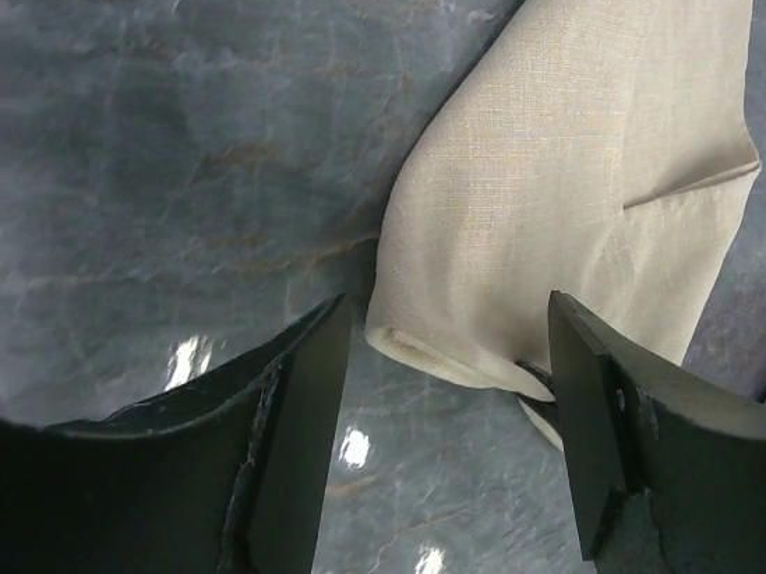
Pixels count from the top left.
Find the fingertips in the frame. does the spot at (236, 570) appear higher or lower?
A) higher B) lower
B
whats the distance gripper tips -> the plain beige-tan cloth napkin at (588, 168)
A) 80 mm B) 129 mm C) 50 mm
B
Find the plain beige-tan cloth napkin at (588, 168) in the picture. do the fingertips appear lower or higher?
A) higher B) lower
B
